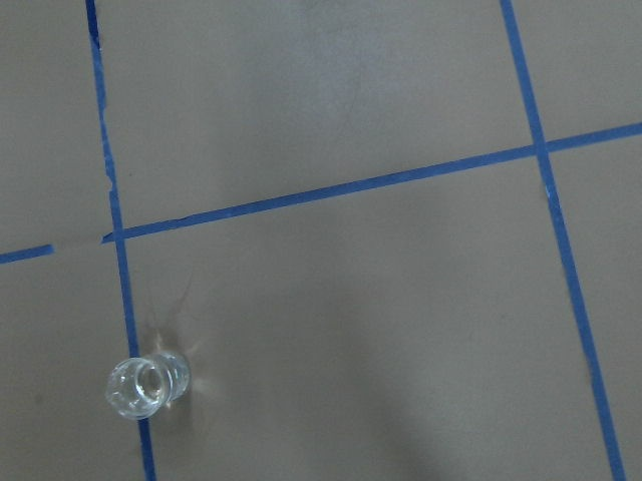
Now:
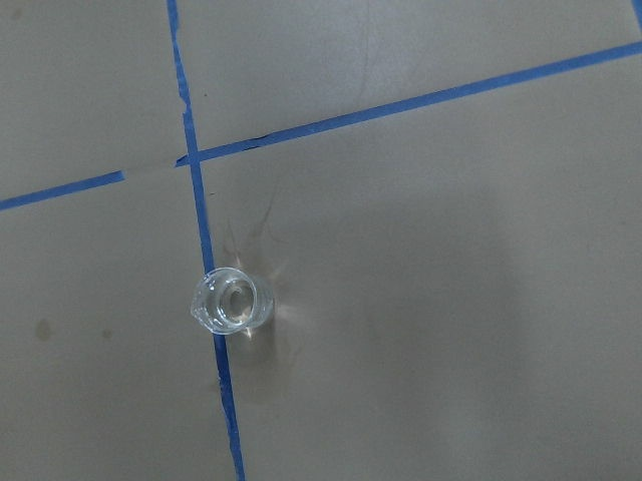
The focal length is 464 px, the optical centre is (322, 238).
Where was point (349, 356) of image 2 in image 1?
[258, 428]
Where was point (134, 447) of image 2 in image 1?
out of view
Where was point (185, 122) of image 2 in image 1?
[111, 200]
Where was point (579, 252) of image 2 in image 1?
[463, 340]
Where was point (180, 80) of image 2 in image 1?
[106, 158]
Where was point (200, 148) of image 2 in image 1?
[125, 226]
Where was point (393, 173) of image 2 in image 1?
[302, 259]
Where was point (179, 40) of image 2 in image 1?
[106, 118]
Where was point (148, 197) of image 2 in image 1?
[77, 272]
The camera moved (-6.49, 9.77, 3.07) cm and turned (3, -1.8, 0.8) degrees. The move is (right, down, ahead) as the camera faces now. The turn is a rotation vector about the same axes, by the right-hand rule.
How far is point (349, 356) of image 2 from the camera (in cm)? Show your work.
Same point in image 1: (258, 428)
Lens distortion: small
Corrected for the turn = (258, 428) rotated by (-3, 1.8, -0.8) degrees = (274, 457)
Parallax in y = 457 - 356 = 101 px
Pixels from centre = 457 - 238 = 219 px
Depth = (focal length × move down - pixels from centre × move ahead) / parallax = (464 × 9.77 - 219 × 3.07) / 101 = (4533.28 - 672.33) / 101 = 3860.95 / 101 = 38.2 cm
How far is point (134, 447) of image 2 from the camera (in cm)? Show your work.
Same point in image 1: out of view, so can't triangulate
Estimated depth ≈ 40.0 cm
